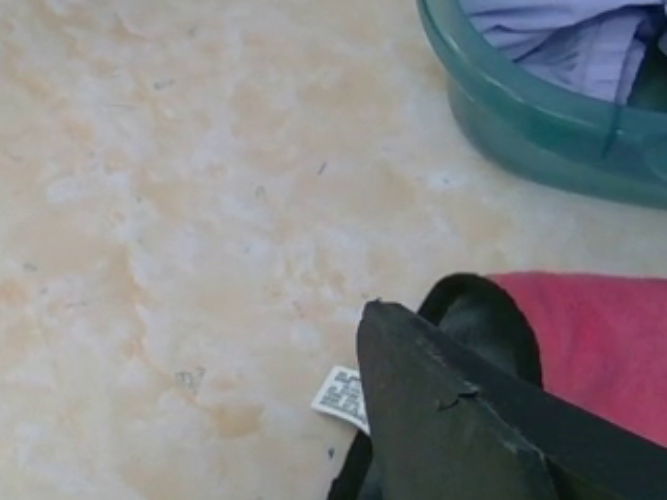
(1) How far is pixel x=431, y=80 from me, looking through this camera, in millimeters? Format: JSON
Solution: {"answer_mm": 451}
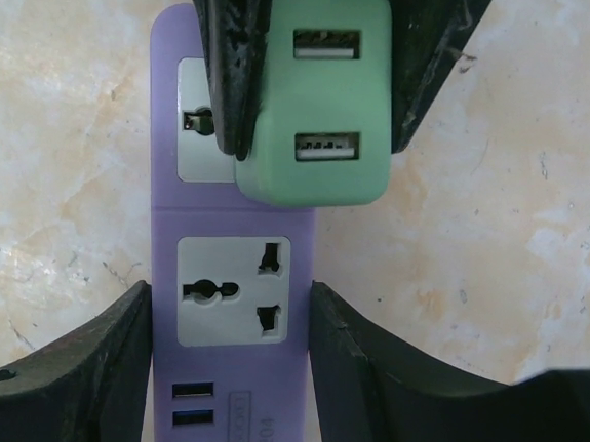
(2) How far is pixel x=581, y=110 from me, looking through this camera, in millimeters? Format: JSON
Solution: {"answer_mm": 192}
